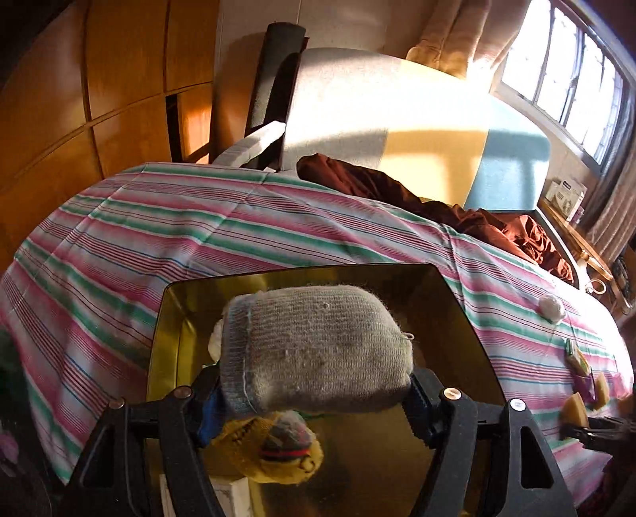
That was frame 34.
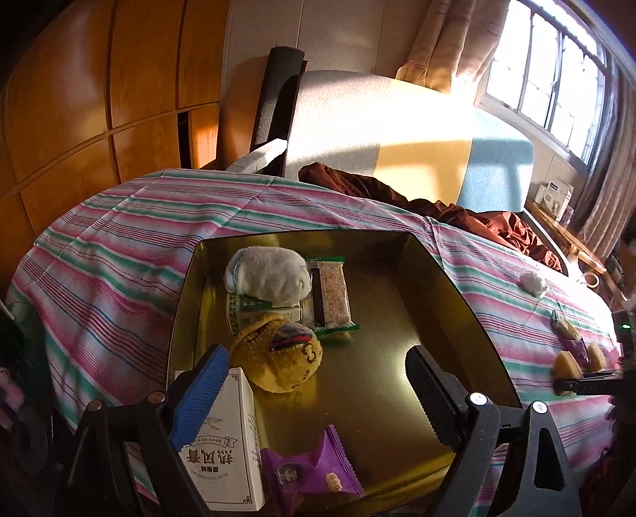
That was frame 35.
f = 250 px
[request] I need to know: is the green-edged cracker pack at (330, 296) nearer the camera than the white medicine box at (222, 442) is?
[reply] no
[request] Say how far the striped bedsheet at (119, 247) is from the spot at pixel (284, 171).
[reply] around 814 millimeters
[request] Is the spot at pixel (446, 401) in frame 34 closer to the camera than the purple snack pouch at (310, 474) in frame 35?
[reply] yes
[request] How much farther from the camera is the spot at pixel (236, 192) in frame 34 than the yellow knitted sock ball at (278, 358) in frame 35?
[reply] 223 millimeters
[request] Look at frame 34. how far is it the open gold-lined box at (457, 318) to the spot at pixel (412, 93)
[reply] around 841 millimeters
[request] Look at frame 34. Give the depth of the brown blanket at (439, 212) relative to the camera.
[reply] around 427 millimeters
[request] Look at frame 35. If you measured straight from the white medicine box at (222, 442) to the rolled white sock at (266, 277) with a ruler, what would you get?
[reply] around 135 millimeters
